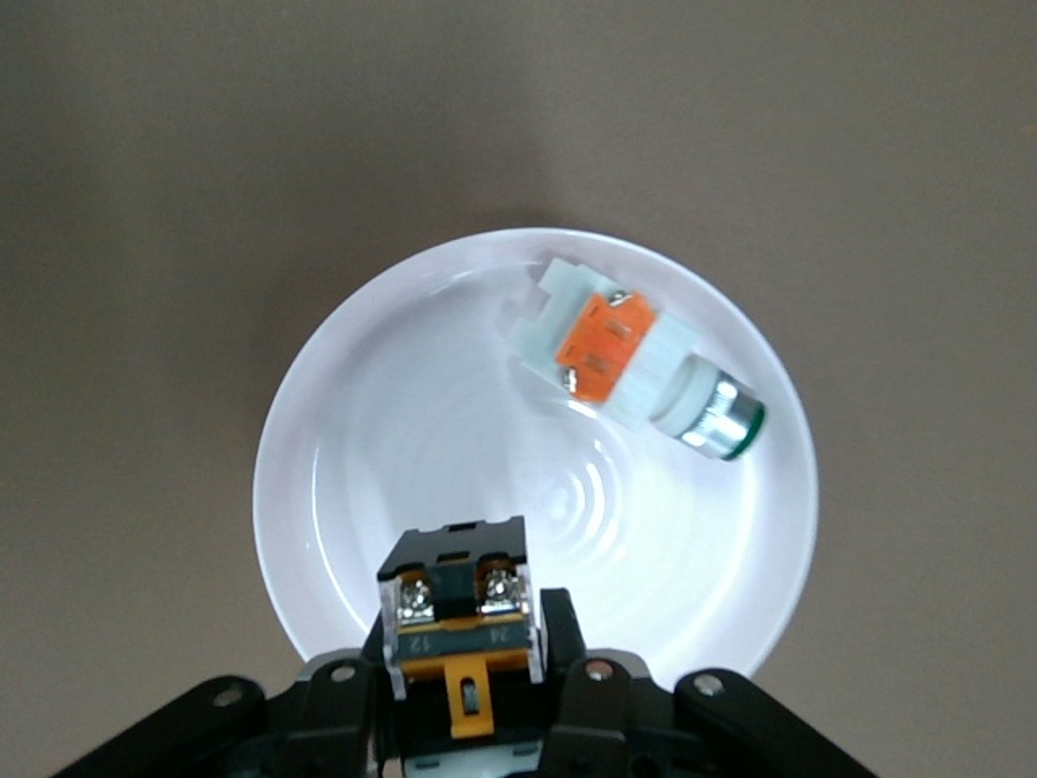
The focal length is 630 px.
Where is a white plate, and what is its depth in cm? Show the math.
Pixel: (409, 422)
Edges: (265, 429), (815, 474)
Span in pixels = sqrt((815 - 265)^2 + (474 - 429)^2) = 552 px
True span: about 17.9 cm
Depth = focal length * true span / span in pixels = 630 * 17.9 / 552 = 20.4 cm
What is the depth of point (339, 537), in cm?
21.9
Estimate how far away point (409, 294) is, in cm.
20.1
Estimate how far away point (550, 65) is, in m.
0.20
